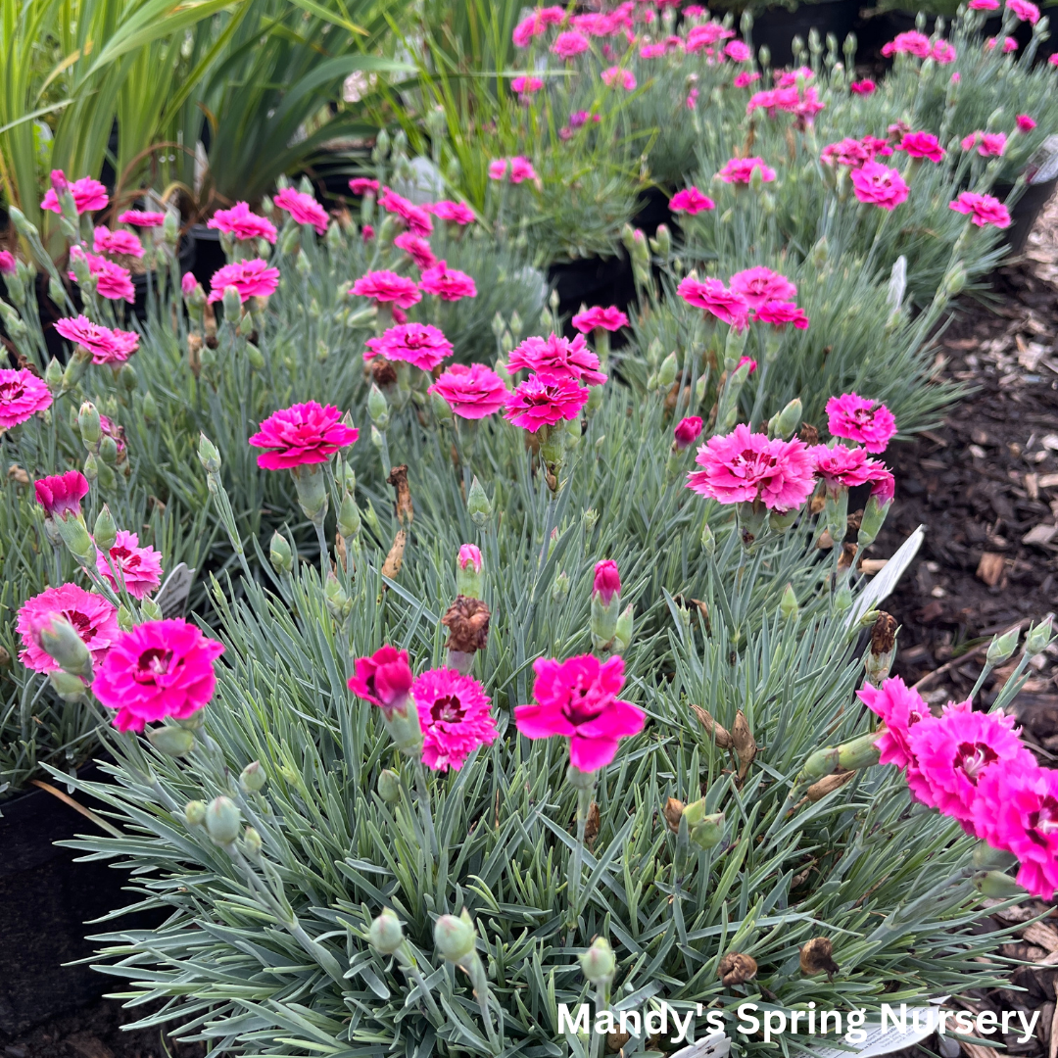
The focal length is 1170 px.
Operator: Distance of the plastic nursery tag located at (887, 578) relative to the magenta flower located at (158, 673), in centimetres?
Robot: Estimated: 29.0 cm.
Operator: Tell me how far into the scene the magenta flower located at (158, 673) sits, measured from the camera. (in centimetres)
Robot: I'd estimate 32.0 cm.
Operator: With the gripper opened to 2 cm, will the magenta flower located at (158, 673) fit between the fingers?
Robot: Nope.
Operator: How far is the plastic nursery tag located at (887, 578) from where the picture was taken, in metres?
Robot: 0.474 m from the camera.
